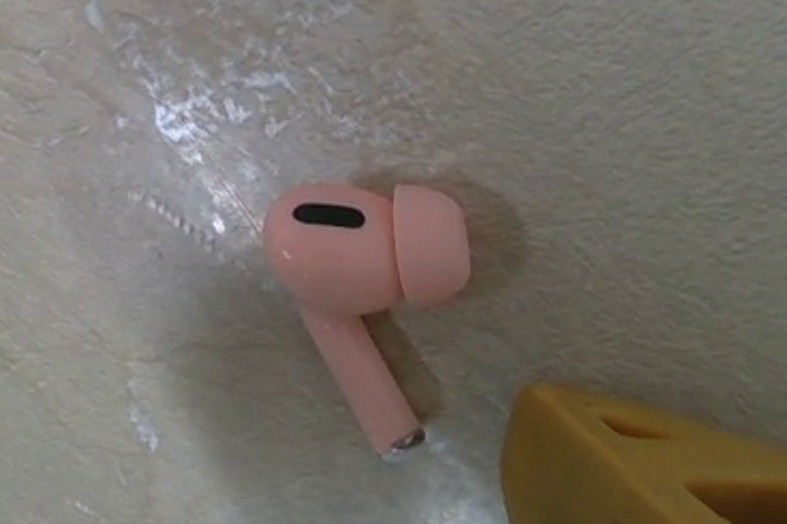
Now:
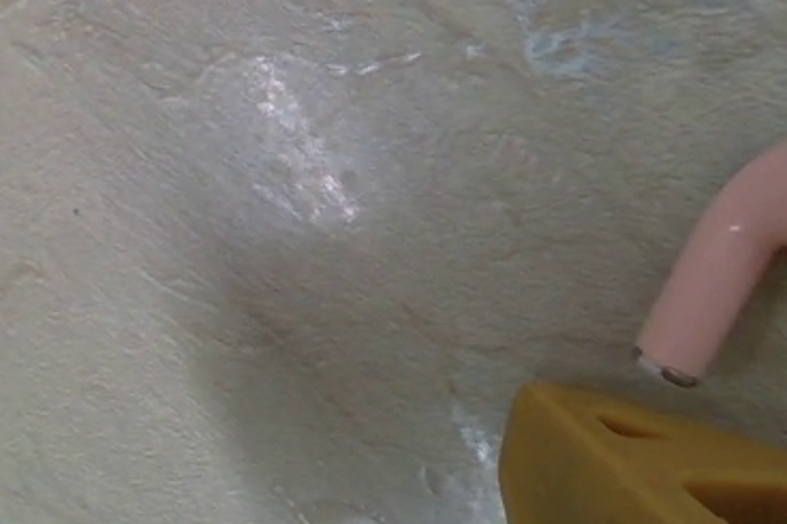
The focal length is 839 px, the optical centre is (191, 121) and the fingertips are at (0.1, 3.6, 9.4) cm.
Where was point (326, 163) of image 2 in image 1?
[33, 219]
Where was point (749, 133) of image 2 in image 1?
[295, 177]
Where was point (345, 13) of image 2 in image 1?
[38, 97]
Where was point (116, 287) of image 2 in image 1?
out of view
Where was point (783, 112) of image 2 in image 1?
[313, 159]
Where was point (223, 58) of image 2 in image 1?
out of view
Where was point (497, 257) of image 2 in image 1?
[149, 285]
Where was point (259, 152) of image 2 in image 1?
out of view
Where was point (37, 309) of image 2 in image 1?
out of view
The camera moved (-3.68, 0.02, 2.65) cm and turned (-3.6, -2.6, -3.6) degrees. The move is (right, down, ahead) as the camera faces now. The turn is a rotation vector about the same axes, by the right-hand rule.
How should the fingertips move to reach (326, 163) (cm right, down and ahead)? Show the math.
Match in image 1: (33, 219)
Lens distortion: small
With the camera's turn undone = (33, 219) rotated by (3.6, 2.6, 3.6) degrees = (69, 157)
Parallax in x = 69 - 326 = -257 px
Pixels from centre = 69 - 191 = -122 px
Depth = (focal length · move right - pixels from centre · move ahead) / parallax = (839 · (-3.68) - (-122) · 2.65) / (-257) = (-3087.52 - (-323.3)) / (-257) = -2764.22 / (-257) = 10.8 cm
Right of the camera = (x - centre x) · depth / focal length = (326 - 191) · 10.8 / 839 = 1.7 cm
Down from the camera = (y - centre y) · depth / focal length = (163 - 121) · 10.8 / 839 = 0.5 cm
From the fingertips = (right, down, depth) - fingertips = (1.7, 0.5, 10.8) - (0.1, 3.6, 9.4) = (1.6, -3.1, 1.4) cm
Between the fingers? no
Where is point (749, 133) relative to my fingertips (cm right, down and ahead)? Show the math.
Match in image 1: (295, 177)
Lens distortion: small
With the camera's turn undone = (295, 177) rotated by (3.6, 2.6, 3.6) degrees = (331, 132)
Parallax in x = 331 - 749 = -418 px
Pixels from centre = 331 - 191 = 140 px
Depth = (focal length · move right - pixels from centre · move ahead) / parallax = (839 · (-3.68) - 140 · 2.65) / (-418) = (-3087.52 - 371) / (-418) = -3458.52 / (-418) = 8.3 cm
Right of the camera = (x - centre x) · depth / focal length = (749 - 191) · 8.3 / 839 = 5.5 cm
Down from the camera = (y - centre y) · depth / focal length = (133 - 121) · 8.3 / 839 = 0.1 cm
From the fingertips = (right, down, depth) - fingertips = (5.5, 0.1, 8.3) - (0.1, 3.6, 9.4) = (5.4, -3.5, -1.1) cm
Between the fingers? no
